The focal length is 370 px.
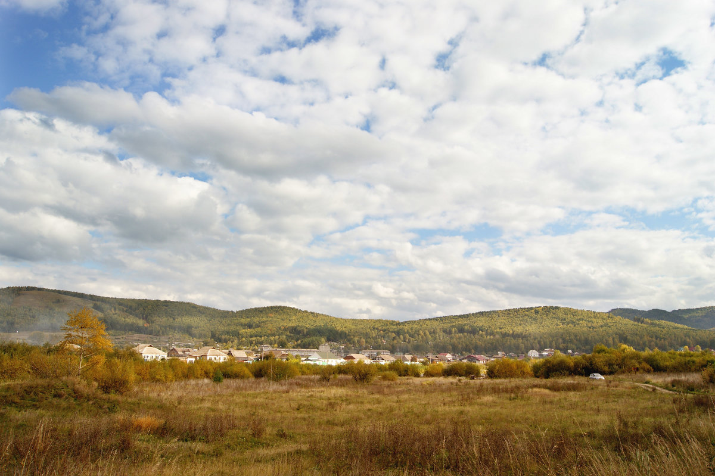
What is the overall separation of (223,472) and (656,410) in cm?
1810

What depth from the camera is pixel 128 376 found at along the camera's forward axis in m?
26.5

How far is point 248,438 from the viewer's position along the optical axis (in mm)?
13820

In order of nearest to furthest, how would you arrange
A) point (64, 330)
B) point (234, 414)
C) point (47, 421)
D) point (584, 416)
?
point (47, 421) → point (584, 416) → point (234, 414) → point (64, 330)

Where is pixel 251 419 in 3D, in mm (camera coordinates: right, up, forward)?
(-5082, -8683, 17484)

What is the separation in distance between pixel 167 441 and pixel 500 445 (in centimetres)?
1058

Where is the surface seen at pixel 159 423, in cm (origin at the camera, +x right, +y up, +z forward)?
(-776, -730, 1437)

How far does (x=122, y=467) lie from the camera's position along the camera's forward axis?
708 cm

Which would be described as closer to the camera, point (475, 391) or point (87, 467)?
point (87, 467)

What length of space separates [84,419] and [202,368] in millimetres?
42541

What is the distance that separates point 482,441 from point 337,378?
43.3 metres

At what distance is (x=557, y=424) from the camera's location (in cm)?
1448

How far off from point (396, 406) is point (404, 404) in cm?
136

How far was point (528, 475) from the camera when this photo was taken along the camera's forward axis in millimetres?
6750

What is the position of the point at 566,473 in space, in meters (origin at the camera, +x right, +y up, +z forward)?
(3.54, -3.98, 6.19)

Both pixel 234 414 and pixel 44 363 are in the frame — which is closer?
pixel 234 414

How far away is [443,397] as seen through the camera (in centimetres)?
2827

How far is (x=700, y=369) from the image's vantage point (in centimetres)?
4059

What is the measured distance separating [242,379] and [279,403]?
27292 millimetres

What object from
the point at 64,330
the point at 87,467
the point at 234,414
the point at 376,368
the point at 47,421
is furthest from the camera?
the point at 376,368

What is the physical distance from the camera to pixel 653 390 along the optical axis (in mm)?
25938

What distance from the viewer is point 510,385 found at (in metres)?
35.3
